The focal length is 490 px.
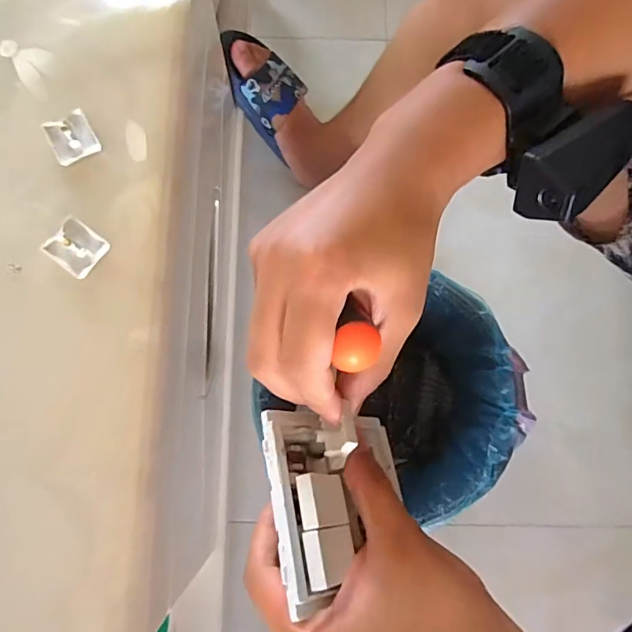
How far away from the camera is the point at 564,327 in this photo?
32.53 inches

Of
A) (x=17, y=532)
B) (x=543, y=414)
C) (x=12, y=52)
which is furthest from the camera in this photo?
(x=543, y=414)

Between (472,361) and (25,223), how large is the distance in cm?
41.3

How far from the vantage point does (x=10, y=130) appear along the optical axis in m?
0.328

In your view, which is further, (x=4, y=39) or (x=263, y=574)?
(x=4, y=39)

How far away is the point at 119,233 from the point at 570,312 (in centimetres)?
75.6

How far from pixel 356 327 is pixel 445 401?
0.442 meters

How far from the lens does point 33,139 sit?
1.075ft

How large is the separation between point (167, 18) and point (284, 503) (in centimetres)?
33.7

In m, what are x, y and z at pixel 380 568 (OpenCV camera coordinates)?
(0.026, 0.102, 0.199)

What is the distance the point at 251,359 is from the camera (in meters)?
0.204

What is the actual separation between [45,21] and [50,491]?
1.079ft

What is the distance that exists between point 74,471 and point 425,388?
0.432 meters

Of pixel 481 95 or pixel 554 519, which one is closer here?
pixel 481 95

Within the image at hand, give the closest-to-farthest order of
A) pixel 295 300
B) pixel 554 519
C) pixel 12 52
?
pixel 295 300 < pixel 12 52 < pixel 554 519

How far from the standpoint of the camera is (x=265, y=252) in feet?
0.674

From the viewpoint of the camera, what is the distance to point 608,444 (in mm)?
759

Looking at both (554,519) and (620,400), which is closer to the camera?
(554,519)

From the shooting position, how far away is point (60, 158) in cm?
32.4

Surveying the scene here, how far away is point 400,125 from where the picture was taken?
0.731 ft

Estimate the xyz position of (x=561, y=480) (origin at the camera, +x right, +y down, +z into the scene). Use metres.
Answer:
(0.363, 0.244, 0.732)

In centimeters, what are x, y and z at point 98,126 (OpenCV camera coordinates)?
(-14.9, -12.9, 33.3)

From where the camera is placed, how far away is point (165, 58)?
0.344 meters
